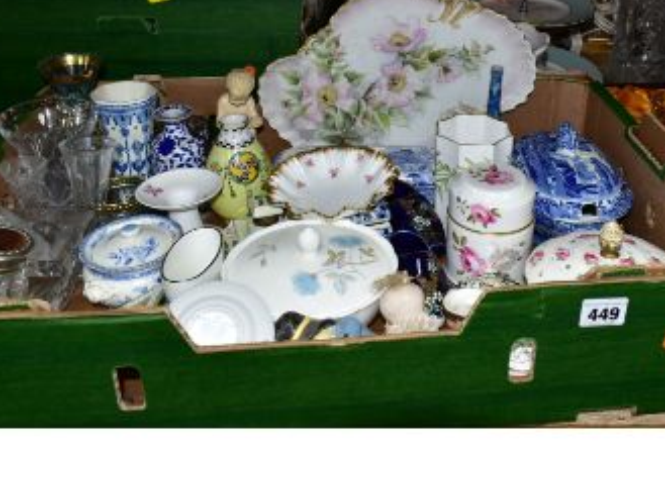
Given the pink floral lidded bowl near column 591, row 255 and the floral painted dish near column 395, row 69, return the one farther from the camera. The floral painted dish.
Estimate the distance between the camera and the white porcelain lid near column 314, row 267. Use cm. 115.1 centimeters.
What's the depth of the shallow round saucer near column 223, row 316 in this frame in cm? 109.4 centimeters.
